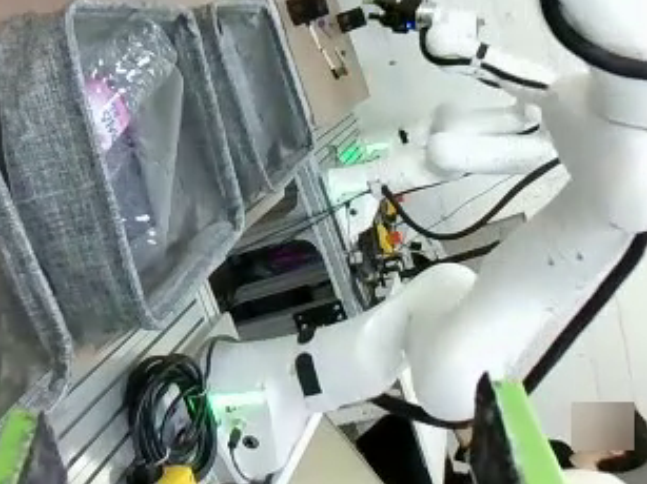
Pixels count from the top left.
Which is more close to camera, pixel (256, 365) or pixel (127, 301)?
pixel (127, 301)
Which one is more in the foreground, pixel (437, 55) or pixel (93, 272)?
pixel (93, 272)
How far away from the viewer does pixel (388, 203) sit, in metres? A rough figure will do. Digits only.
2.3
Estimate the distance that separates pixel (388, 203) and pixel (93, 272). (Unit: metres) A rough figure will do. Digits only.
1.8
